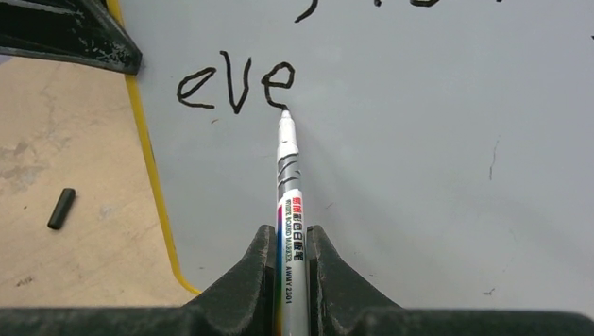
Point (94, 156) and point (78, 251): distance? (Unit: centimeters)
That's roughly 11.5 cm.
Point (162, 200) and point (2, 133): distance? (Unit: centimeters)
That's roughly 33.3 cm.
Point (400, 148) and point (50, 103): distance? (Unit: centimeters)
That's roughly 45.7 cm.
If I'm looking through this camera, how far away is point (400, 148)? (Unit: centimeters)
Maybe 20.8 cm.
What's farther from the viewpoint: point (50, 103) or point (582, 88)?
Point (50, 103) lies farther out.
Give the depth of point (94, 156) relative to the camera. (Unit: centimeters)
Estimated at 43.2 cm.
